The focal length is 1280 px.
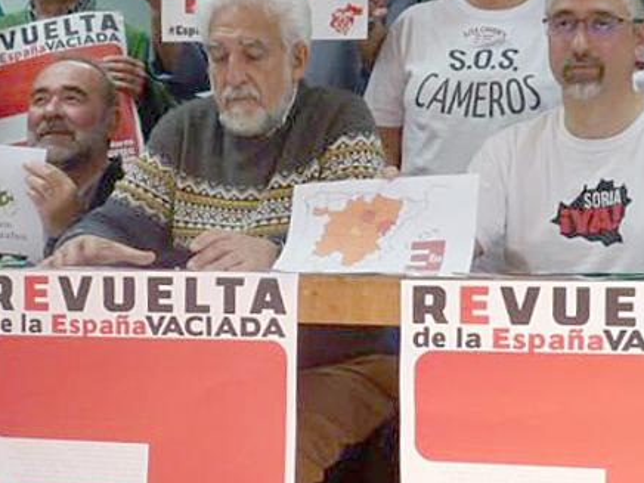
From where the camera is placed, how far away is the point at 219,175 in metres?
2.35

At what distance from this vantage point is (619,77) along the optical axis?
2302 millimetres

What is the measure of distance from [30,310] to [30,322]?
14mm

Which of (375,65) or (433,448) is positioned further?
(375,65)

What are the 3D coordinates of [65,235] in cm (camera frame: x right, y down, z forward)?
(-48, -1, 243)

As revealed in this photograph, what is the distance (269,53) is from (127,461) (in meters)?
1.04

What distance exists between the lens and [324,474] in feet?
6.66

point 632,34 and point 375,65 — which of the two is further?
point 375,65

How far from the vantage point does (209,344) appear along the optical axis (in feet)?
4.83

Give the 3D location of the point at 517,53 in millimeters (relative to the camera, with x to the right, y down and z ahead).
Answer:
(422, -403, 2708)

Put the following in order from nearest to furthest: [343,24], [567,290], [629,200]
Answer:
1. [567,290]
2. [629,200]
3. [343,24]

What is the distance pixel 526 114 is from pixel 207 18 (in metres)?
0.72

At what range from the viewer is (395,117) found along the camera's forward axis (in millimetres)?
2872

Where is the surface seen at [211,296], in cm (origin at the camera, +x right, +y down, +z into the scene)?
(-12, 6, 147)

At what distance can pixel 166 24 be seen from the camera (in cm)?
279

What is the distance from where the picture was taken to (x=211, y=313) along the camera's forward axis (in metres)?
1.47

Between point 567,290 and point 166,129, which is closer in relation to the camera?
point 567,290

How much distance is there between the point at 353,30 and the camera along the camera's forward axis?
2644mm

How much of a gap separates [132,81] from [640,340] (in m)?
1.98

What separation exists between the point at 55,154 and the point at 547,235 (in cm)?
123

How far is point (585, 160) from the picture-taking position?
2297 mm

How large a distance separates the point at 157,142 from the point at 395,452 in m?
0.75

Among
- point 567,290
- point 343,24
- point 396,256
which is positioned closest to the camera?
point 567,290
